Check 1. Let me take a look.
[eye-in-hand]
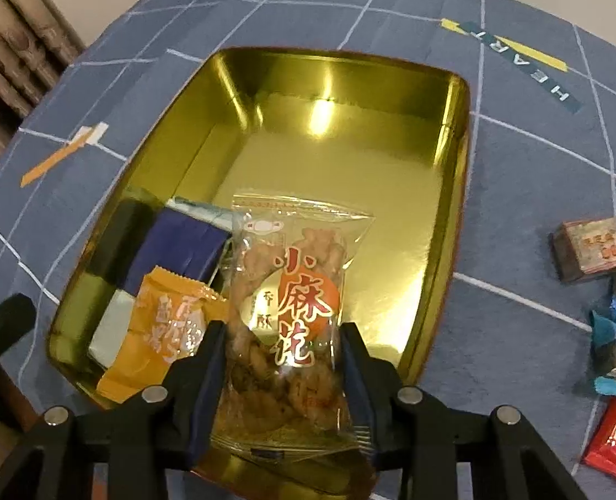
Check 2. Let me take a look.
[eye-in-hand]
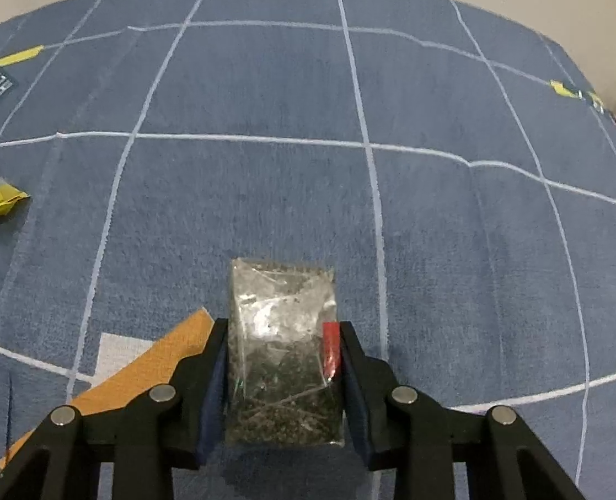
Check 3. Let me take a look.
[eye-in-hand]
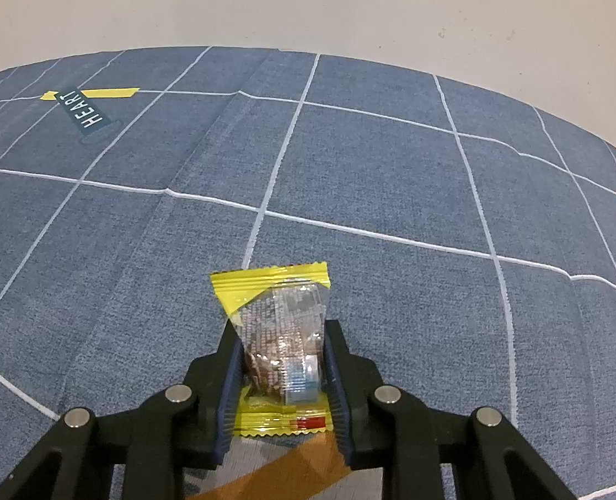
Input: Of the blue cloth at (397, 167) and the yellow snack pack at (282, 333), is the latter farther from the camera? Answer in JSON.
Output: {"estimate": false}
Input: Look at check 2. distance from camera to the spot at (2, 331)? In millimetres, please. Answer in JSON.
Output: {"estimate_mm": 111}
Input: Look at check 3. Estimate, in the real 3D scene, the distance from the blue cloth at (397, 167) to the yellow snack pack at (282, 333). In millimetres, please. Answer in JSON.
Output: {"estimate_mm": 142}
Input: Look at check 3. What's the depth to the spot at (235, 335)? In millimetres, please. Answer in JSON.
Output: {"estimate_mm": 104}
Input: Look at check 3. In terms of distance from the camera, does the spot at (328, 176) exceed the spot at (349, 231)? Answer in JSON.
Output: {"estimate": true}
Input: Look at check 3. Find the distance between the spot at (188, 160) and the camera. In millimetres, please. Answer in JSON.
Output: {"estimate_mm": 195}
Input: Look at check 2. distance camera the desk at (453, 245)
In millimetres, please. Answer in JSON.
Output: {"estimate_mm": 151}
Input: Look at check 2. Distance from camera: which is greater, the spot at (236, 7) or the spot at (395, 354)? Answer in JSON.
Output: {"estimate": "spot at (236, 7)"}
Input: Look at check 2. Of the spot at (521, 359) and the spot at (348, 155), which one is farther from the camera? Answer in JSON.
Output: {"estimate": "spot at (348, 155)"}
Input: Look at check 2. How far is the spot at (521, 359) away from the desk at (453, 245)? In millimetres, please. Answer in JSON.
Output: {"estimate_mm": 65}
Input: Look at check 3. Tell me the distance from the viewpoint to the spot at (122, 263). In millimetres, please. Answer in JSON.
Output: {"estimate_mm": 145}
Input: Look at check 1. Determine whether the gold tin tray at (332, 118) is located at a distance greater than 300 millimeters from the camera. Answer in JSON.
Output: {"estimate": false}
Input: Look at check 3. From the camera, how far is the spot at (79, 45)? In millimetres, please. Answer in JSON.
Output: {"estimate_mm": 333}
